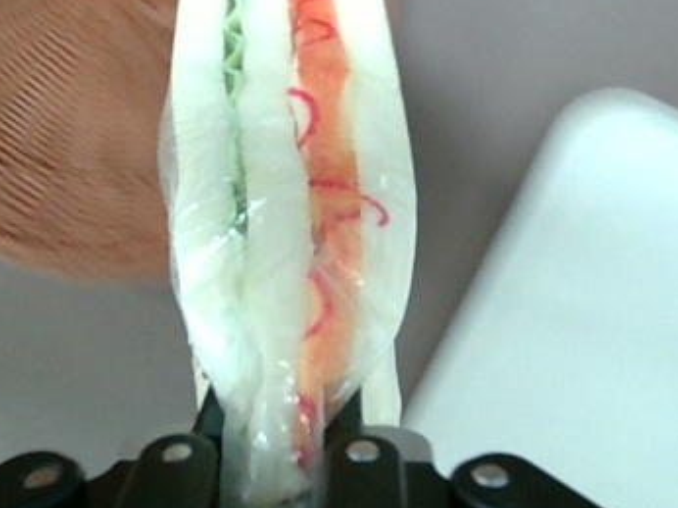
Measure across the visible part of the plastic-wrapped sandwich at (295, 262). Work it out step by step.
True size ~ 4.5 cm
Edges: (175, 276), (413, 250)
Size in the image = sqrt((413 - 175)**2 + (276 - 250)**2) = 239 px
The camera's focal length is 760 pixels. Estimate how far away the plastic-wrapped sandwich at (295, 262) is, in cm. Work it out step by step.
Distance = focal length * true size / size in the image = 760 * 4.5 / 239 = 14.3 cm
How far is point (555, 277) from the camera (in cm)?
40.9
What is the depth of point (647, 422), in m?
0.422
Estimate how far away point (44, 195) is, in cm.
40.8
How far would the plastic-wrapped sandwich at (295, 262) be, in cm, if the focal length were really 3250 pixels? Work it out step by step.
Distance = focal length * true size / size in the image = 3250 * 4.5 / 239 = 61.2 cm
